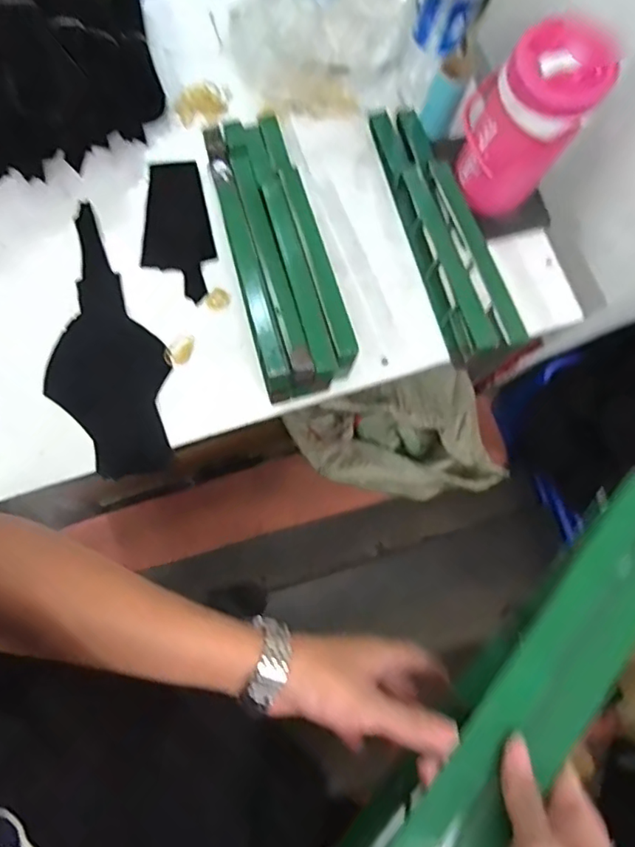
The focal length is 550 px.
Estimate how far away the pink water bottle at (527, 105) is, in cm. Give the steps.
Edge pixels: (603, 29), (468, 206)
Real size ≈ 32.9 cm
Size in pixels = √((603 - 468)² + (206 - 29)²) = 223 px
Distance = focal length · real size / size in pixels = 550 · 32.9 / 223 = 81.1 cm
